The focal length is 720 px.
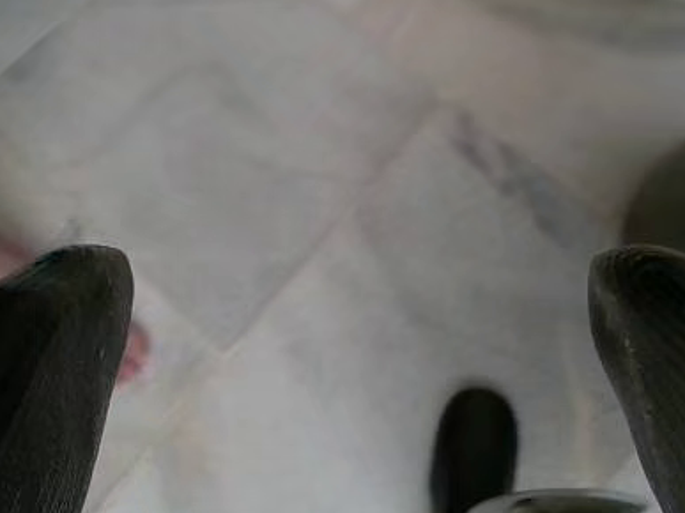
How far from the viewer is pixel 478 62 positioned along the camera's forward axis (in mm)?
631

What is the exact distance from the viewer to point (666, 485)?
0.085 metres

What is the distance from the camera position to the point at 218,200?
2.098ft

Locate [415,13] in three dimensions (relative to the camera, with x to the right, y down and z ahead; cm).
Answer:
(6.7, -22.5, 63.8)

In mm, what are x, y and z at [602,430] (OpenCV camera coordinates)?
(218, 146, 604)

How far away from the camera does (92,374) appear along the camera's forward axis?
8.6 cm

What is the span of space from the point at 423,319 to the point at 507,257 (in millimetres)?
90

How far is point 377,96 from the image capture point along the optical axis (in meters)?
0.636

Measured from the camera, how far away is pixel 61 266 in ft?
0.276

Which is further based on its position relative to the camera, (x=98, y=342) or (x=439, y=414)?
(x=439, y=414)

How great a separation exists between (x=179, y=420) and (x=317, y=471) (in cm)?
13.0

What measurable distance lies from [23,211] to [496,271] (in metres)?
0.442

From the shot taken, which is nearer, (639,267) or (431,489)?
(639,267)

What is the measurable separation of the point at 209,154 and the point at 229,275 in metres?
0.113

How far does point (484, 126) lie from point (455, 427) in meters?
0.262

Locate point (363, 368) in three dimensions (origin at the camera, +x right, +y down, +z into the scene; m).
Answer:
(0.019, 0.098, 0.620)

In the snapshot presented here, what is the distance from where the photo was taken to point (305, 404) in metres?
0.621

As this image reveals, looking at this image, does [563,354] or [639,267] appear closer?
[639,267]

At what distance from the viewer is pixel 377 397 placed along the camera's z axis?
61.8cm

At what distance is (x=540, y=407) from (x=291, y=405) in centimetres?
21.3

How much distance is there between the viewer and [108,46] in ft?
2.171
